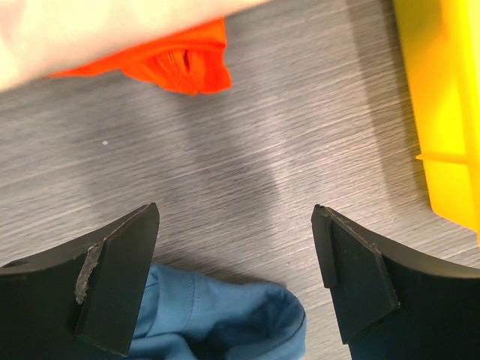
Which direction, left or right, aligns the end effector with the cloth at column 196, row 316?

I'm going with left.

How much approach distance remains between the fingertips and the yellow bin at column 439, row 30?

Close to 7.2 centimeters.

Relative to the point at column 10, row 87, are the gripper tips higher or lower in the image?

In the image, the gripper tips appear lower than the point at column 10, row 87.

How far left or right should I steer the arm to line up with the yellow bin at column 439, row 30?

Around 10.4 centimeters right.

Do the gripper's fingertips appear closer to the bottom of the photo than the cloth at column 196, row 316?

No.

